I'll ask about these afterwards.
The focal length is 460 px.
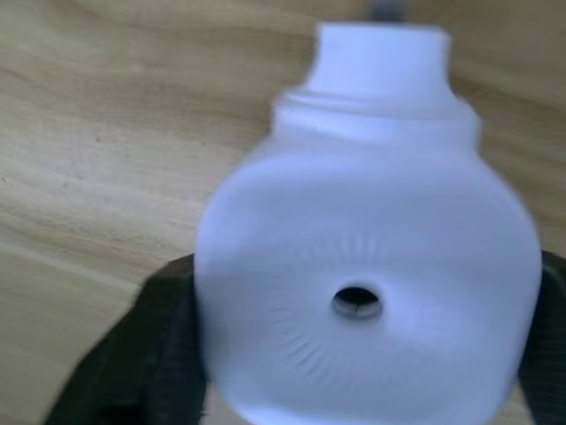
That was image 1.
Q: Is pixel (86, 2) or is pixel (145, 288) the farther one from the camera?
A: pixel (86, 2)
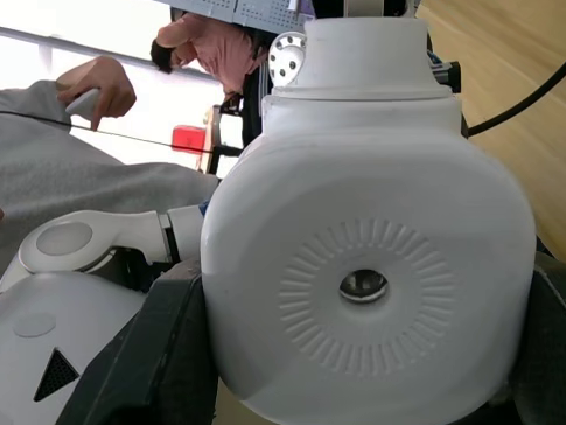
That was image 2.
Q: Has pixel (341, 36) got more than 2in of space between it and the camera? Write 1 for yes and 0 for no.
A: 1
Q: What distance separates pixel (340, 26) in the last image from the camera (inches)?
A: approx. 3.0in
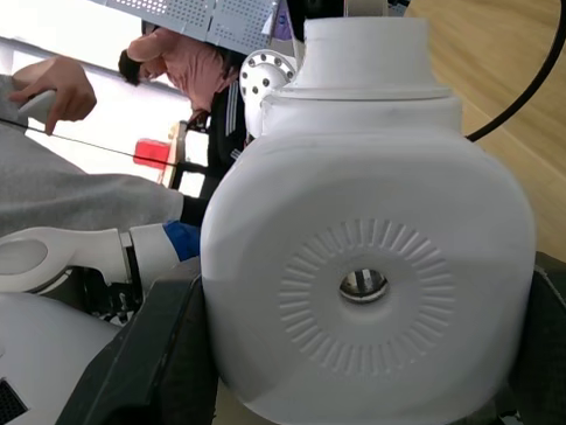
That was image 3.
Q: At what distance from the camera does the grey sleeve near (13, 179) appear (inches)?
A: approx. 29.8in
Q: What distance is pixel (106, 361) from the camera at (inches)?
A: approx. 2.6in
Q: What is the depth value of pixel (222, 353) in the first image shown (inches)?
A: approx. 3.3in
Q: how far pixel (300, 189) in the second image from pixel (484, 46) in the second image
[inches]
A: approx. 20.7in
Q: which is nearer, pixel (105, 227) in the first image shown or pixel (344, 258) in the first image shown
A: pixel (344, 258) in the first image shown
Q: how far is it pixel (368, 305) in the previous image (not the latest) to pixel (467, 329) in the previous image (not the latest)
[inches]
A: approx. 0.7in
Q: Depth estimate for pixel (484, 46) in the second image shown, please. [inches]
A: approx. 20.0in
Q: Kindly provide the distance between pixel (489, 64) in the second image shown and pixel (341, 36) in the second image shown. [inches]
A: approx. 19.4in
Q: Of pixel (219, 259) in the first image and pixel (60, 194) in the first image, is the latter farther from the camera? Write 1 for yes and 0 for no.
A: 1
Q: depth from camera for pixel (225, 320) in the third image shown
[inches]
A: approx. 3.1in
